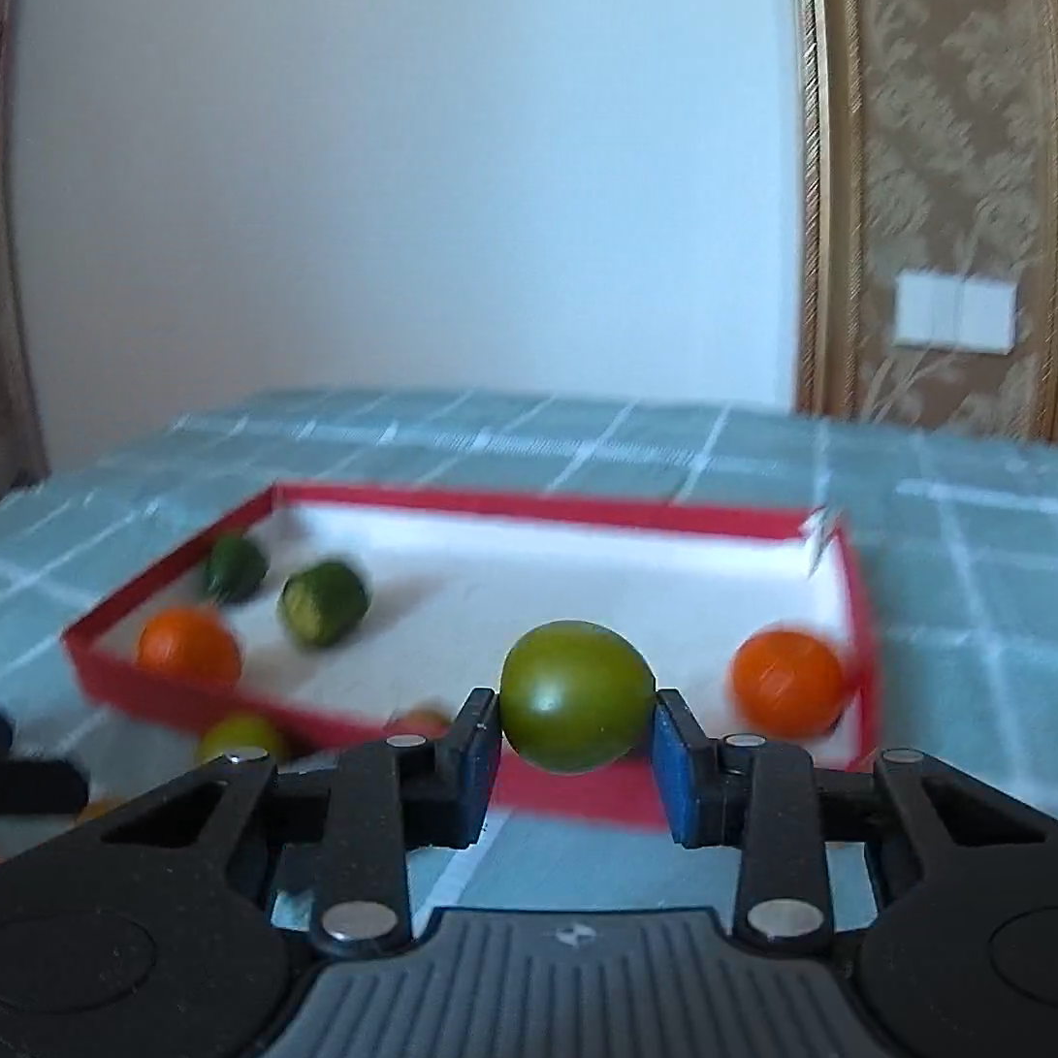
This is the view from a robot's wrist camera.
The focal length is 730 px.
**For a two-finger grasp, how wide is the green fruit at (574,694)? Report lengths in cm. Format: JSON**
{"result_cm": 2.9}

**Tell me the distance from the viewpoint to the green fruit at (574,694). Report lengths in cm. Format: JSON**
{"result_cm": 13.0}

